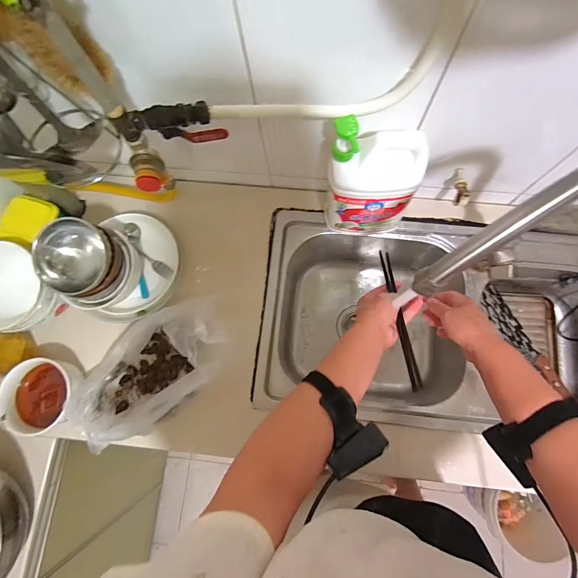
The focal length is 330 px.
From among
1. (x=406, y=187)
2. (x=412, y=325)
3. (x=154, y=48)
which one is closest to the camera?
(x=154, y=48)

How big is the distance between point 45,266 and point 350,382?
51.0 cm

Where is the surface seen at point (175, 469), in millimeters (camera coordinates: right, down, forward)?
(-416, 666, 1237)

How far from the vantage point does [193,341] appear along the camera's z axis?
1.938 ft

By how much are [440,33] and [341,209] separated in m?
0.260

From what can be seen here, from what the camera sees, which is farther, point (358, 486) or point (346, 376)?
point (358, 486)

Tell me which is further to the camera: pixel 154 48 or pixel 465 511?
pixel 465 511

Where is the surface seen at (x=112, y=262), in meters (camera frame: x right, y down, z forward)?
(-0.290, -0.044, 0.558)

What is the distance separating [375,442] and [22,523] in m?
0.604

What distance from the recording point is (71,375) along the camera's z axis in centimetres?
61.2

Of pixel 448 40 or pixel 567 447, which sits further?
pixel 448 40

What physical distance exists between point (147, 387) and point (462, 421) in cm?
56.9

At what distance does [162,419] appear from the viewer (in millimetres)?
605

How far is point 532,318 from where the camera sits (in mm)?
753

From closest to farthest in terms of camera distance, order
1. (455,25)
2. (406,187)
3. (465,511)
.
1. (455,25)
2. (406,187)
3. (465,511)

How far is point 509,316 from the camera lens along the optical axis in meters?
0.738

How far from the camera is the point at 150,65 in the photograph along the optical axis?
45.6 centimetres

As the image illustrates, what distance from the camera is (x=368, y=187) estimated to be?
0.511m

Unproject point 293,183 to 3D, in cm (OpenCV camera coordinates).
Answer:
(1.0, -21.9, 69.1)

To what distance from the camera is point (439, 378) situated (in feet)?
2.379

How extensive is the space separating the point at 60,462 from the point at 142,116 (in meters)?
0.654

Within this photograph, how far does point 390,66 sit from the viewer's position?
42.3 centimetres

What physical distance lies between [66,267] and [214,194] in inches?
13.78
